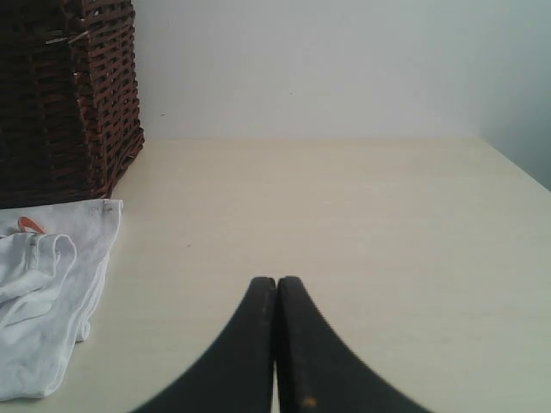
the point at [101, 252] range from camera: 0.413 meters
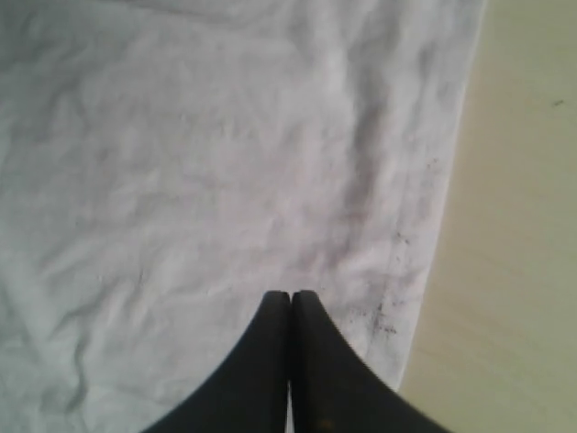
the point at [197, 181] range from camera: 0.266 meters
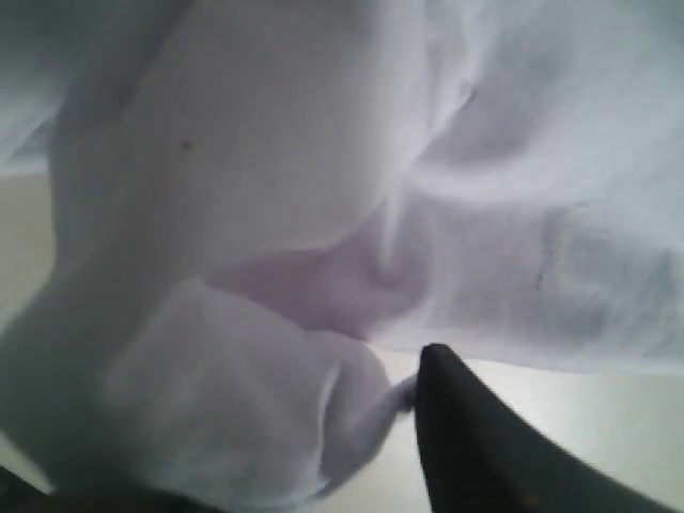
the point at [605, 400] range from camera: 0.246 meters
